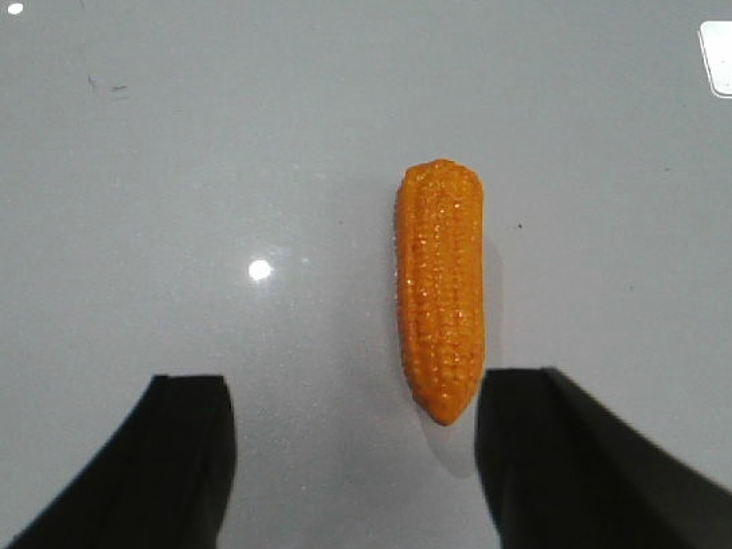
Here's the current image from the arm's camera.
* **camera depth of the spot at pixel (460, 415):** 29.6 cm
* **distance from camera to the spot at pixel (364, 215):** 37.4 cm
* **the spot at pixel (49, 337) → the spot at pixel (364, 215) length:** 18.0 cm
* **the spot at pixel (69, 160) depth from viewpoint:** 40.3 cm
